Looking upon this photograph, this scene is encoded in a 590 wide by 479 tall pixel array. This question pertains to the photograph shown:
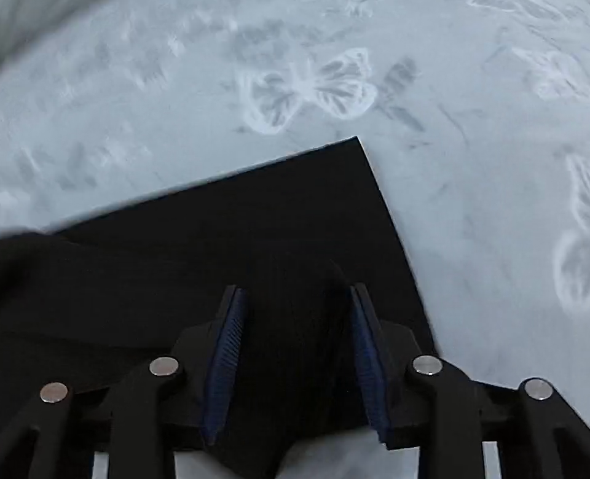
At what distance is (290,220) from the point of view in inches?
8.02

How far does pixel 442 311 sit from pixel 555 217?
3.31 inches

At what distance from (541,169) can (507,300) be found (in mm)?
85

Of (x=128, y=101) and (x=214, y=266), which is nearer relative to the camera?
(x=214, y=266)

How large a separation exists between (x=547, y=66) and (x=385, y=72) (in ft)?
0.434

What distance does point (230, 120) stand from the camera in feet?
0.880

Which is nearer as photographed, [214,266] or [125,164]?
[214,266]

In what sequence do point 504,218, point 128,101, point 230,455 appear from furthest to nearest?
1. point 128,101
2. point 504,218
3. point 230,455

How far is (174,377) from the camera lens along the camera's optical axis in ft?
0.241

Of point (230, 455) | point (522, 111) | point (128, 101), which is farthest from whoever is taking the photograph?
point (128, 101)

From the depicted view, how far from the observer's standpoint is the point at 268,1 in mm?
377

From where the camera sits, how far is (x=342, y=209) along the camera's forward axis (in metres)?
0.202

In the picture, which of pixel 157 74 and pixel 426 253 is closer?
pixel 426 253

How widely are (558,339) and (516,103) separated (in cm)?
15.6

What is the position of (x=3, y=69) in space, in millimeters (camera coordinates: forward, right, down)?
(671, -742, -403)

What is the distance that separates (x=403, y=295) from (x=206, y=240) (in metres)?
0.111

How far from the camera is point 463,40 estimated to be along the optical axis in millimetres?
253

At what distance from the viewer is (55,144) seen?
0.340 metres

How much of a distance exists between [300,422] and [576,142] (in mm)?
224

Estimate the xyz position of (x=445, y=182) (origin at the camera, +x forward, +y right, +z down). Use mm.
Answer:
(195, 83, -30)

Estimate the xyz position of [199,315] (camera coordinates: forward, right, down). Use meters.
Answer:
(0.185, -0.048, 0.039)

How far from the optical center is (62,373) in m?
0.185

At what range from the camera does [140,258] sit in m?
0.215
